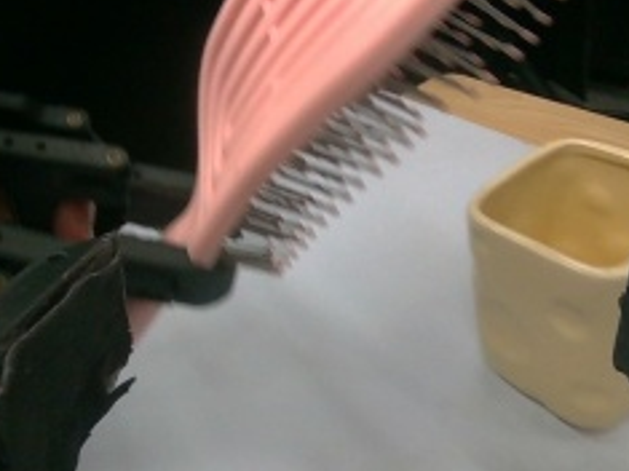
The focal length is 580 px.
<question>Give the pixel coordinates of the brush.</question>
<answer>(x=335, y=36)</answer>
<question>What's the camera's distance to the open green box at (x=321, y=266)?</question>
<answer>I don't see any open green box in this image.</answer>
